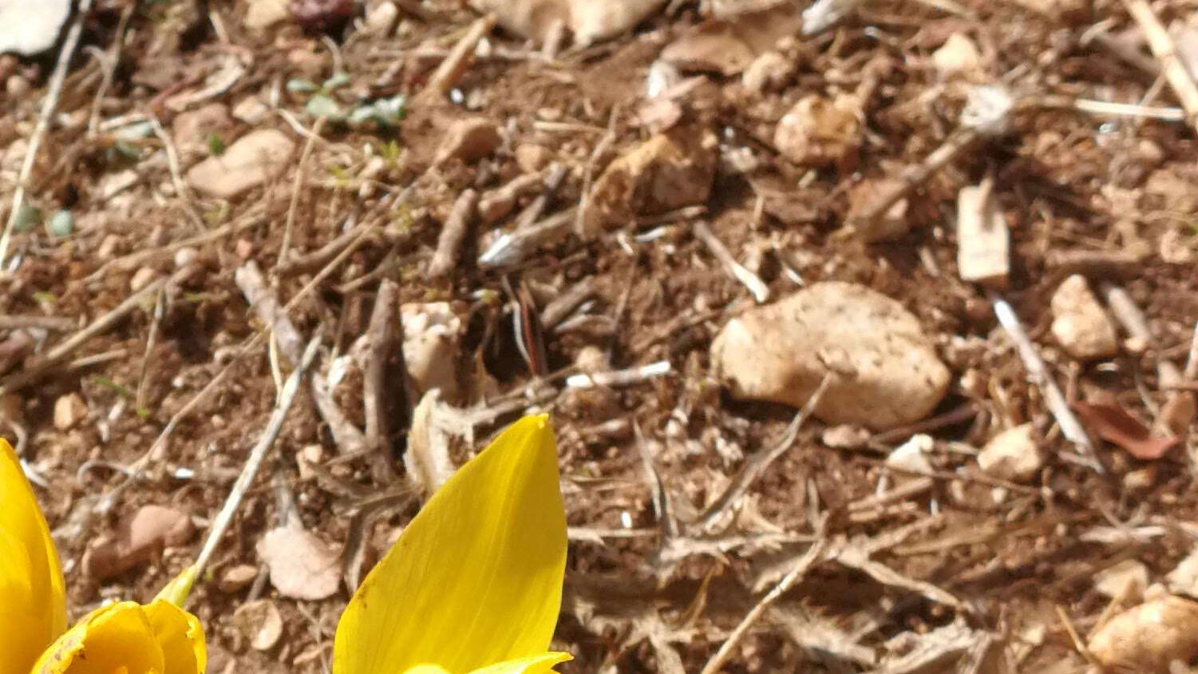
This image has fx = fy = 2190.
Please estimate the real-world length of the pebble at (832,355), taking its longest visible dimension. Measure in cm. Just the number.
3.9
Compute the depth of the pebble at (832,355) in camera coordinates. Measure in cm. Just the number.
37.1
